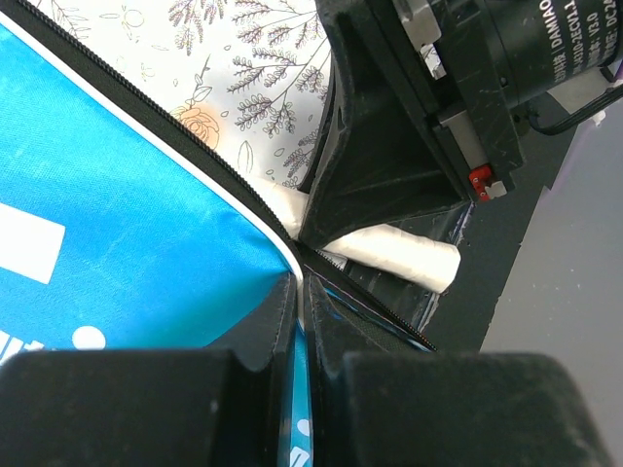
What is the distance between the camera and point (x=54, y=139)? 4.7 in
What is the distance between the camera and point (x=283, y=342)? 3.5 in
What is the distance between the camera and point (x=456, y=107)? 4.8 in
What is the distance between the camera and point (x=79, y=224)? 5.0 in
